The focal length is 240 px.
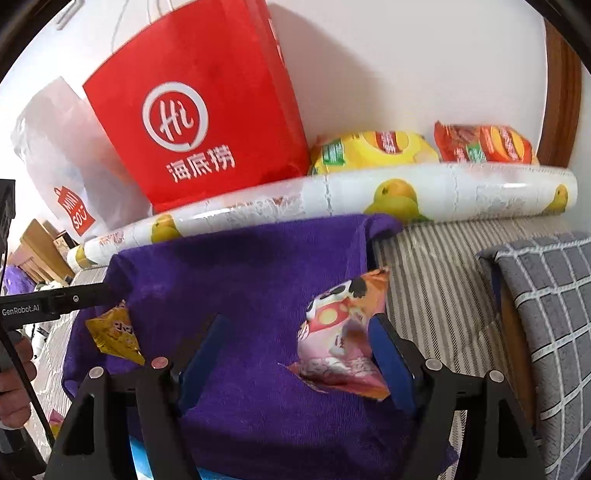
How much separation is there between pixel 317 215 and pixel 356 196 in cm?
3.9

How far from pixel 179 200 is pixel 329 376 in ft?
0.937

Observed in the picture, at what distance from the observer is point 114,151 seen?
26.8 cm

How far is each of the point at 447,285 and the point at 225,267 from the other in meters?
0.218

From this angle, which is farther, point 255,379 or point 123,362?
point 123,362

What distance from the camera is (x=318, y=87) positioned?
0.274 m

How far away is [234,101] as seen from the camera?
195 millimetres

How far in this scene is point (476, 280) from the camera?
167 mm

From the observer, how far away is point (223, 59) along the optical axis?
0.535ft

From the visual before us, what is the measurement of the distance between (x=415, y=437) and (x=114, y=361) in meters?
0.286

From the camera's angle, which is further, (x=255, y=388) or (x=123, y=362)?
(x=123, y=362)

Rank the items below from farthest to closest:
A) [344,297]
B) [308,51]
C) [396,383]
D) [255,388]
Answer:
[308,51]
[255,388]
[344,297]
[396,383]

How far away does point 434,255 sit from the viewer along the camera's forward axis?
0.652ft

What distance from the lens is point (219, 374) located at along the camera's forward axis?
161mm

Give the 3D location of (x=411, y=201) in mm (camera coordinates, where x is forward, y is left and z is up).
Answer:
(193, -103, 35)

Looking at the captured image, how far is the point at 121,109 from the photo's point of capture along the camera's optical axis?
189 mm

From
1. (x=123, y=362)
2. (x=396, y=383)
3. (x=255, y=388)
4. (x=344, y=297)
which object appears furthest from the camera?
(x=123, y=362)

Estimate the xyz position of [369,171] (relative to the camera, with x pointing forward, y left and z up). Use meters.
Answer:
(0.205, -0.067, 0.063)

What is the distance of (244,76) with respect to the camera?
0.581ft

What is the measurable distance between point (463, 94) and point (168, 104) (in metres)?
0.390

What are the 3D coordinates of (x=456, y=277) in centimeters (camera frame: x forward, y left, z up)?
(17.7, -14.5, -3.1)

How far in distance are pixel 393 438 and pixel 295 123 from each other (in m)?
0.316
